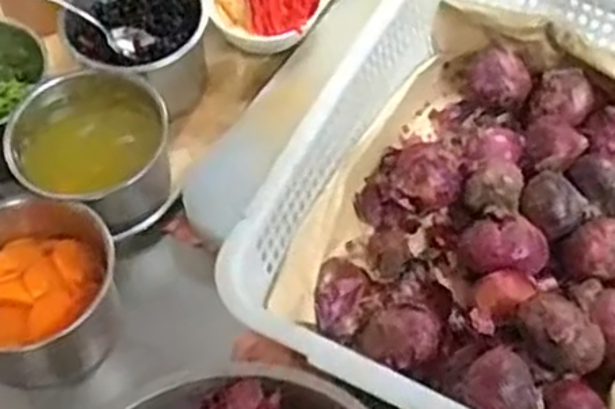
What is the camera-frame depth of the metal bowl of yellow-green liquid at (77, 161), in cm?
69.1
